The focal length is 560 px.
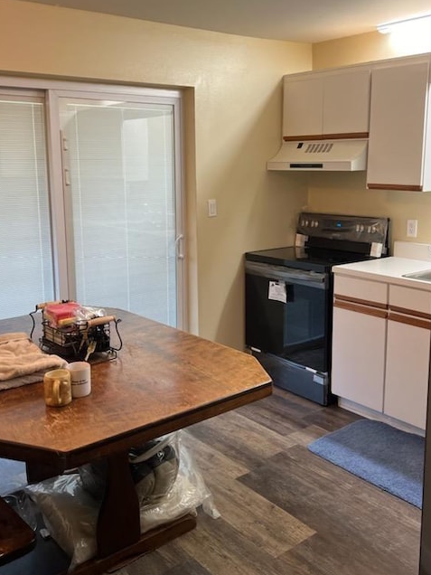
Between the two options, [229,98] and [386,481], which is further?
[229,98]

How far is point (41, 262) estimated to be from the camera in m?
3.25

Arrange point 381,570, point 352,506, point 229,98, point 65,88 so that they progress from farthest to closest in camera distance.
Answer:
1. point 229,98
2. point 65,88
3. point 352,506
4. point 381,570

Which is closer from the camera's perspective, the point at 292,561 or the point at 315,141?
the point at 292,561

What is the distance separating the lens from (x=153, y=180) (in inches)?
142

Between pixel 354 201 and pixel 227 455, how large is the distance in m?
2.01

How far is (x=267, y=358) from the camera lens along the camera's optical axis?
4.00 metres

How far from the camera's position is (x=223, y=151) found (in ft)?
12.3

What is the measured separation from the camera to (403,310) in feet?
10.1

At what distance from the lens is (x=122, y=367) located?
209 centimetres

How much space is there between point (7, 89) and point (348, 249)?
240cm

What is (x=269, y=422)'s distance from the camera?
3.44 m

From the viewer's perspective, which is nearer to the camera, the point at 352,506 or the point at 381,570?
the point at 381,570

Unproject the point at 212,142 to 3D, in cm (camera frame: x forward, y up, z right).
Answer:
(369, 96, -2)

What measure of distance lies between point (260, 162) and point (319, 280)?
3.37 feet

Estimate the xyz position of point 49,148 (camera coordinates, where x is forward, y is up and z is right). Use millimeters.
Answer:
(3125, 781, -936)

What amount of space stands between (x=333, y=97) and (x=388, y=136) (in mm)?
516

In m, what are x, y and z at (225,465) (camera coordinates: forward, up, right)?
(2.97, -0.91, 0.05)

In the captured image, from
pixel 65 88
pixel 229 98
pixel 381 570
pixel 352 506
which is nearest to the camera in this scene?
pixel 381 570

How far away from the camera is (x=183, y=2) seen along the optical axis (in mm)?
2821

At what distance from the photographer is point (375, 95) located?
3362 mm

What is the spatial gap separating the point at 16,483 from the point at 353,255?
97.2 inches

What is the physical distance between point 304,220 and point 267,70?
1.13 m
